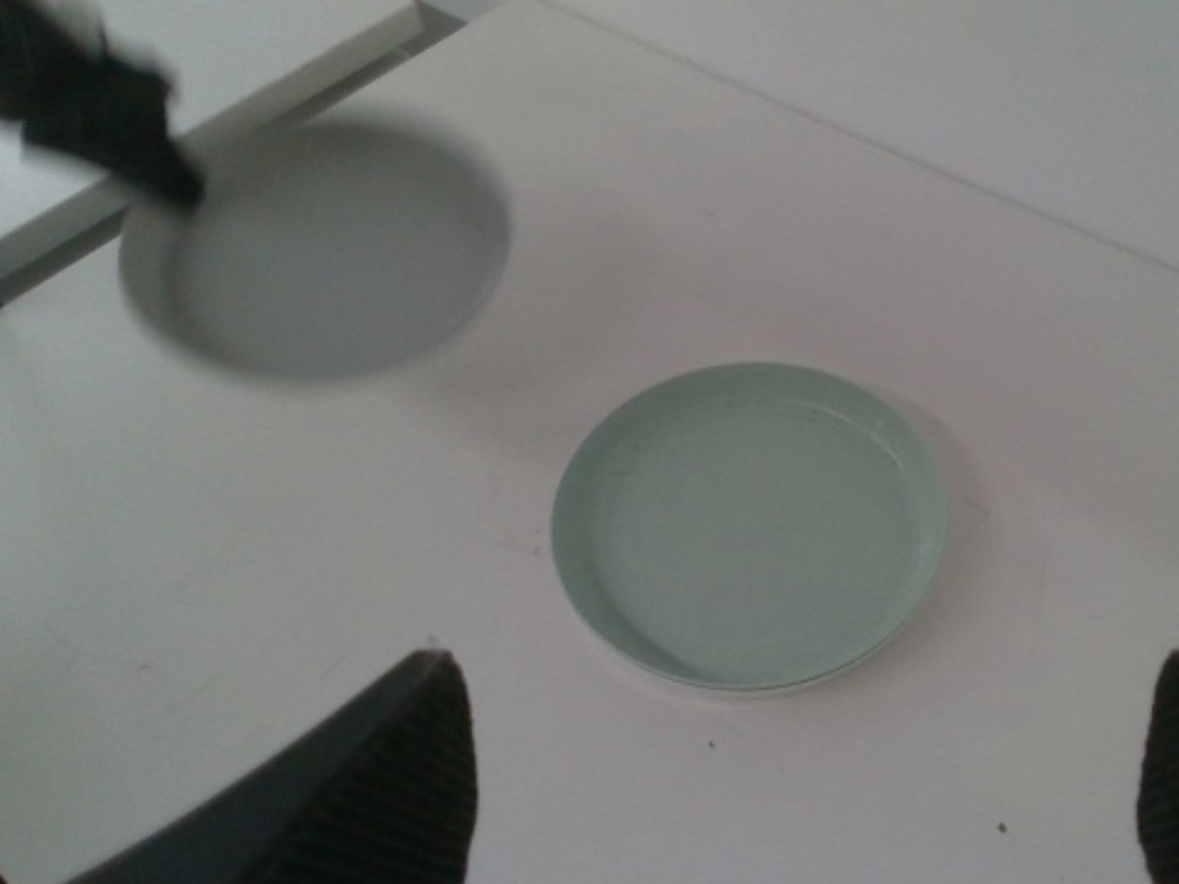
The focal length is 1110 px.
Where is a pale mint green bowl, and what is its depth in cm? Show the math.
Location: (752, 504)
Endpoints: (553, 526), (944, 526)
Apparent size = 944 - 553 = 391 px
True size ≈ 18.5 cm
Distance from the camera = focal length · true size / apparent size = 1110 · 18.5 / 391 = 52.5 cm
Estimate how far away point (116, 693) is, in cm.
50.4
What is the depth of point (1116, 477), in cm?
55.7
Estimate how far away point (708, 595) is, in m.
0.52
